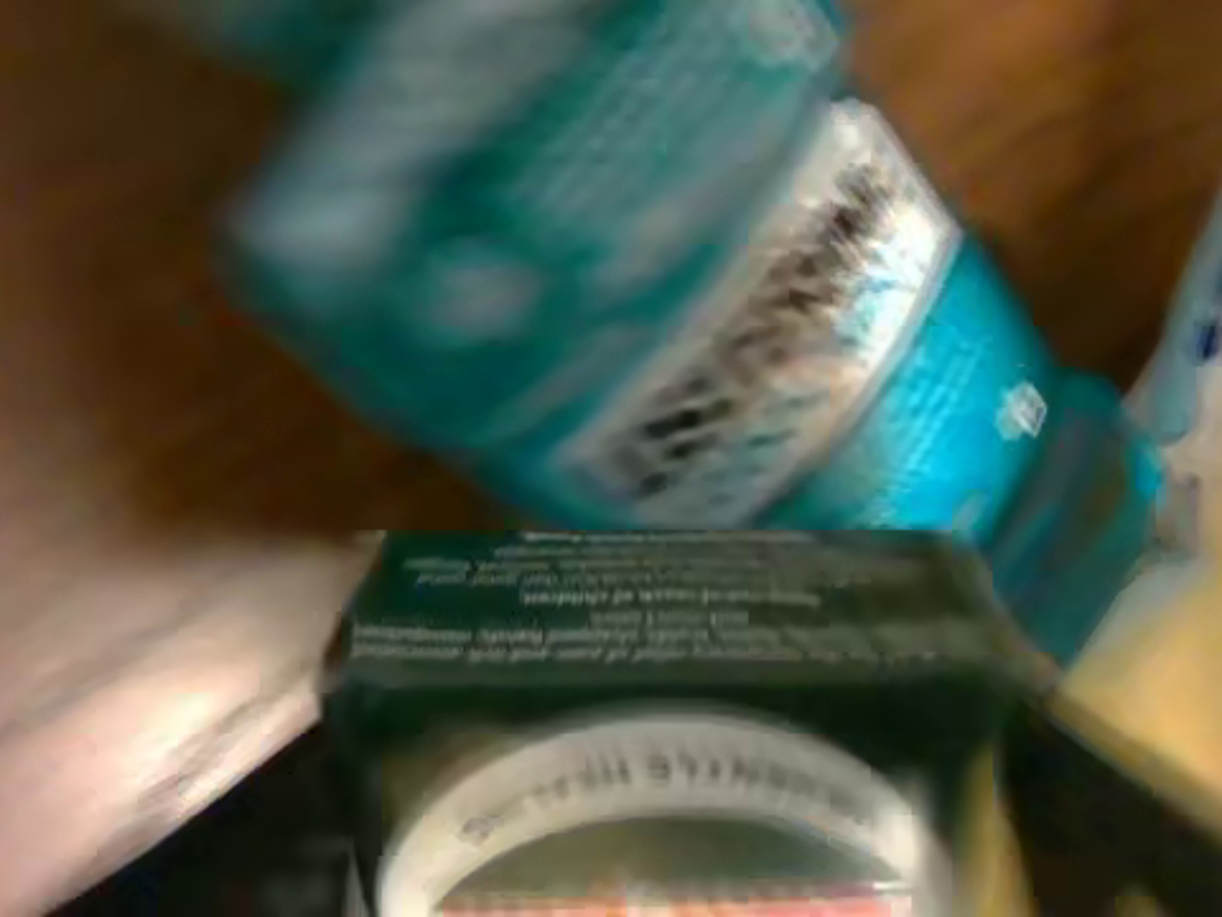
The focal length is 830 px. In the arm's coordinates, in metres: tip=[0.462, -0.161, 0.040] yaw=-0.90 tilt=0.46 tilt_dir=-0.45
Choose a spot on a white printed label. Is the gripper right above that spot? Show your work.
White printed label: pixel (775, 312)
Spot straight below the gripper: (657, 758)
Error right in the picture ≈ 0.016 m
Error up in the picture ≈ 0.050 m
Picture right, in the arm's axes = (cos(yaw), sin(yaw)) = (cos(-0.90), sin(-0.90)) = (0.622, -0.783)
Picture up, in the arm's axes = (-sin(yaw), cos(yaw)) = (0.783, 0.622)
Move = error right · picture right + error up · picture up = 0.016 · (0.622, -0.783) + 0.050 · (0.783, 0.622) = (0.049, 0.019) m
Target = tip + move = (0.462, -0.161) + (0.049, 0.019) = (0.511, -0.142) m
Length of the move = √(0.049² + 0.019²) = 0.053 m
Lined up (within 0.02 m)? 0.053 ≥ 0.02, so no
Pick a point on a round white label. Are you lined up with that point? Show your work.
Round white label: pixel (668, 762)
Spot straight below the gripper: (657, 758)
Error right in the picture ≈ -0.005 m
Error up in the picture ≈ 0.009 m
Picture right, in the arm's axes = (cos(yaw), sin(yaw)) = (cos(-0.90), sin(-0.90)) = (0.622, -0.783)
Picture up, in the arm's axes = (-sin(yaw), cos(yaw)) = (0.783, 0.622)
Move = error right · picture right + error up · picture up = -0.005 · (0.622, -0.783) + 0.009 · (0.783, 0.622) = (0.004, 0.010) m
Target = tip + move = (0.462, -0.161) + (0.004, 0.010) = (0.466, -0.151) m
Length of the move = √(0.004² + 0.010²) = 0.011 m
Lined up (within 0.02 m)? 0.011 < 0.02, so yes
